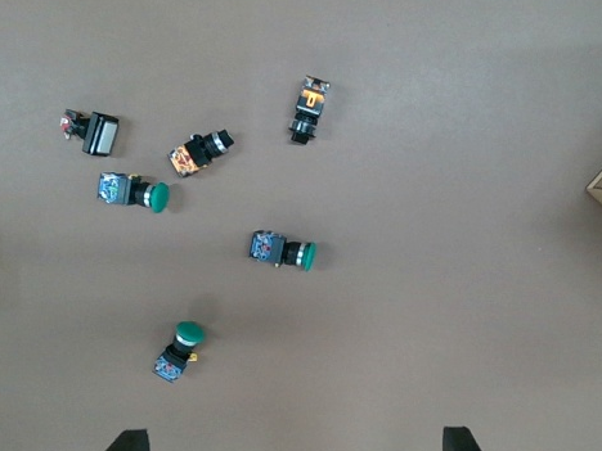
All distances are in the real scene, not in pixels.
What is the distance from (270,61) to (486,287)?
1.295 ft

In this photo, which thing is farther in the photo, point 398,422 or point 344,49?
point 398,422

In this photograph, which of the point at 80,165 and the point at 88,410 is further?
the point at 88,410

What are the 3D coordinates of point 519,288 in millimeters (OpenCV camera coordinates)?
(285, 82, 630)

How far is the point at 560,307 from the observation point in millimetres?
630

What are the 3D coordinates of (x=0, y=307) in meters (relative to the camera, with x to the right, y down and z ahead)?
(-0.408, 0.113, 0.691)

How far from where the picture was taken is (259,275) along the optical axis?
2.150 ft

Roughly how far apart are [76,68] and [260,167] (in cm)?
25.5

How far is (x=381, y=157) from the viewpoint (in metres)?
0.622

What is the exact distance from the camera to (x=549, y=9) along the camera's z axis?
58.2 cm

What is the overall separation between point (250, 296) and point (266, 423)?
0.186 metres

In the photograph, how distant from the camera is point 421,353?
2.144 feet

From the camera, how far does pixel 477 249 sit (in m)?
0.628

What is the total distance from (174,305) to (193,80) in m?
0.290

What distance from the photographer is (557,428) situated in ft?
2.142

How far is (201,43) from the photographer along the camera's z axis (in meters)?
0.620

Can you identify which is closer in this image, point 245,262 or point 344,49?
point 344,49

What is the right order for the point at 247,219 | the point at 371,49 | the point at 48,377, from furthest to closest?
the point at 48,377 > the point at 247,219 > the point at 371,49

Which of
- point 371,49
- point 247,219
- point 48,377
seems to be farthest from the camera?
point 48,377

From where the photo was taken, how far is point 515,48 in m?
0.591

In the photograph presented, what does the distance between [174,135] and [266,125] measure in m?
0.117

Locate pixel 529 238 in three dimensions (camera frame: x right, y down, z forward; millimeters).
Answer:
(292, 16, 620)

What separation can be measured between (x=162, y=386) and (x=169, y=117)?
0.362m
